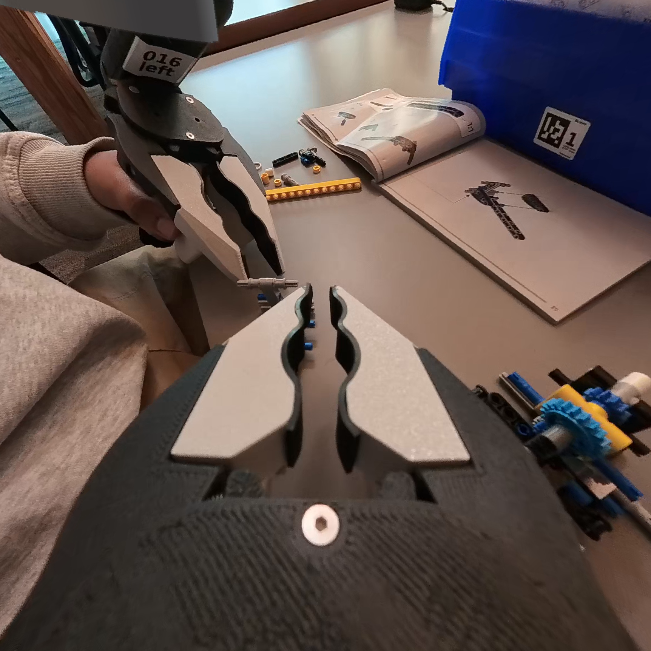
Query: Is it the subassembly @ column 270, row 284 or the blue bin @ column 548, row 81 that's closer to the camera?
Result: subassembly
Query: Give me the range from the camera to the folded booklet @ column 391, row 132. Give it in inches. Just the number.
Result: 11.7
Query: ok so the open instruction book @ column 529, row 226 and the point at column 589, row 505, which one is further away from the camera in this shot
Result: open instruction book @ column 529, row 226
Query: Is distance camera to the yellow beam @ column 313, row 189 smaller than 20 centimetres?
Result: Nope
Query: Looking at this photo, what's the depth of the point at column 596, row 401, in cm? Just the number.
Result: 11.6
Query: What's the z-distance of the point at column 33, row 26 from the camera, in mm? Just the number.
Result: 1171
